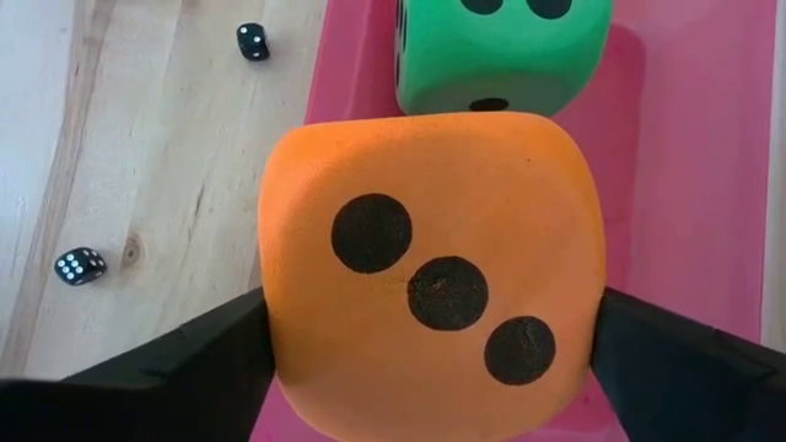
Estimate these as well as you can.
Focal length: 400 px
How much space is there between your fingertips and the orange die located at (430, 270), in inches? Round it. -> 1
